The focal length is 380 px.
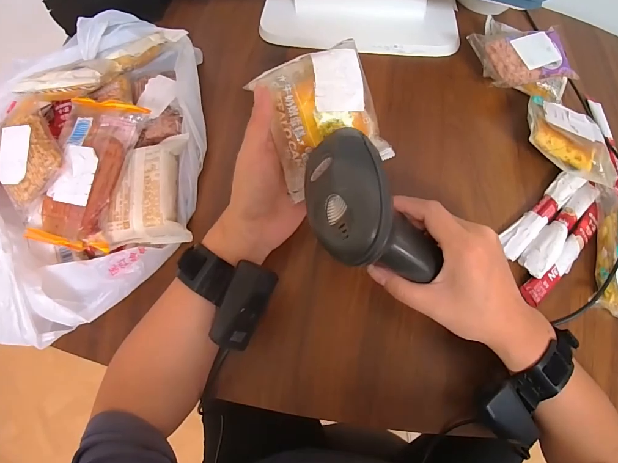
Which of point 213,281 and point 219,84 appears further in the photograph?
point 219,84

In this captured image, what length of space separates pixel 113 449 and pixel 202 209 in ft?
0.821

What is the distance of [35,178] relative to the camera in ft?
0.925

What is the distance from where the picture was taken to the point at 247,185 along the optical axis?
29.2 centimetres

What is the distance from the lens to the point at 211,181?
1.282 feet

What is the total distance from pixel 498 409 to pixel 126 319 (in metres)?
0.356

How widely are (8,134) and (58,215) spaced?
103mm

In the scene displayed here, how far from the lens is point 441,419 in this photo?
0.298m

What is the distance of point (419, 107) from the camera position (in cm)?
39.6

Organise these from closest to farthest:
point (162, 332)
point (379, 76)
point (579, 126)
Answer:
point (162, 332) → point (579, 126) → point (379, 76)

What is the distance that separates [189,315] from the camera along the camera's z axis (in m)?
0.289

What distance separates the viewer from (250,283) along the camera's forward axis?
0.277 meters

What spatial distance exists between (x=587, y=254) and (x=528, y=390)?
17.6cm

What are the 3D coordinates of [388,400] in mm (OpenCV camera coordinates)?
(74, 150, 309)

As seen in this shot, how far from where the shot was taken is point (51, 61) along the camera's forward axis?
1.320ft

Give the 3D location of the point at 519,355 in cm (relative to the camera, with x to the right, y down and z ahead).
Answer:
(16.5, 9.1, 24.7)

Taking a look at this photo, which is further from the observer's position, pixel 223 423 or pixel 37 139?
pixel 223 423

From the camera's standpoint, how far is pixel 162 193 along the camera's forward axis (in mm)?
342

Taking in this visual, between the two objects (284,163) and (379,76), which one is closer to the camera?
(284,163)

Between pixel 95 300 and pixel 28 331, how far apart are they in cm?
7.7

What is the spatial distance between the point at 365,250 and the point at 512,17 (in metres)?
0.468

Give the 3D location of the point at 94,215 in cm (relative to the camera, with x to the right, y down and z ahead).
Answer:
(-20.1, -1.9, 31.5)

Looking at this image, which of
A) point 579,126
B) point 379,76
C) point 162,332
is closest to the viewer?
point 162,332
